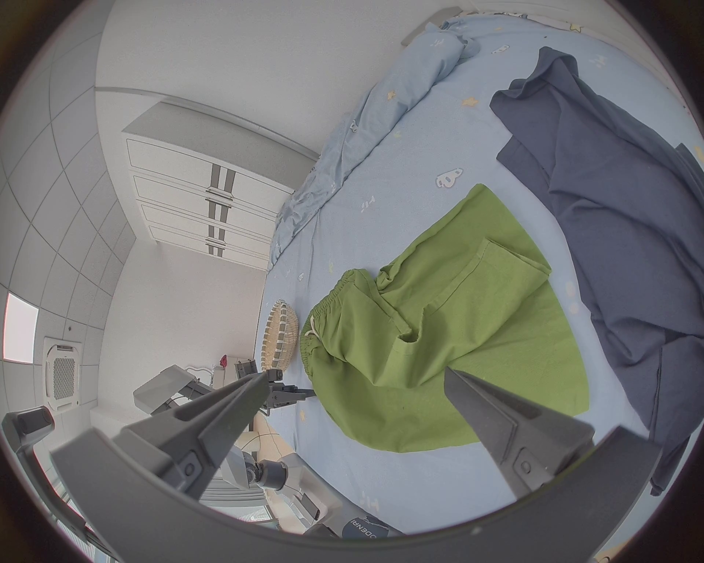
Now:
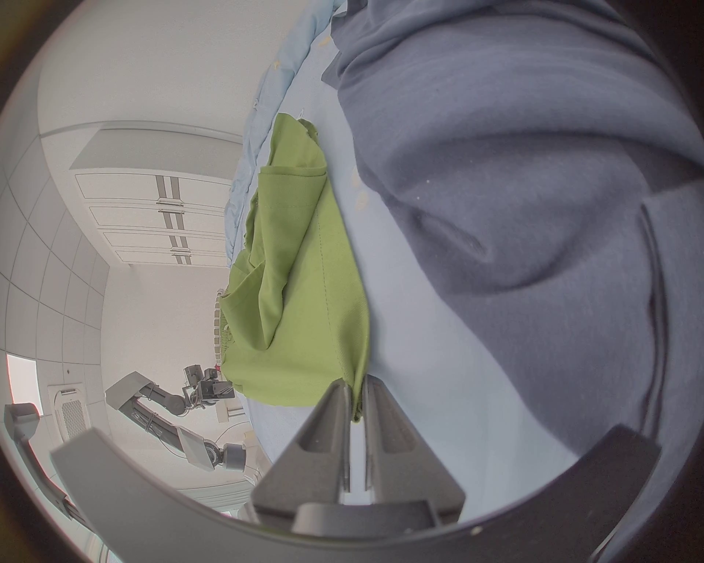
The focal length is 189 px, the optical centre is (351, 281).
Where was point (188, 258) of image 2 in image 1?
[221, 251]
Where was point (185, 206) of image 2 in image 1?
[234, 201]
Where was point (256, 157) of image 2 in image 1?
[345, 178]
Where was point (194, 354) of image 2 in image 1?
[208, 344]
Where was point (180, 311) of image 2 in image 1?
[200, 300]
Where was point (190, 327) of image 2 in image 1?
[205, 317]
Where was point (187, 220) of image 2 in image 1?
[231, 215]
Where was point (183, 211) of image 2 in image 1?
[230, 205]
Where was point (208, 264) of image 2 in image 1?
[238, 261]
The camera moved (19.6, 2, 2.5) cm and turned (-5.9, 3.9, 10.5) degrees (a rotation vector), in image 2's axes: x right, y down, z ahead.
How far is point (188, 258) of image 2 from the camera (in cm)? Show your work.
Match in image 1: (221, 251)
Lens distortion: too large to triangulate
Estimated depth ≈ 187.3 cm
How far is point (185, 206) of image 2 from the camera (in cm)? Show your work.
Match in image 1: (234, 201)
Lens distortion: too large to triangulate
Estimated depth ≈ 120.5 cm
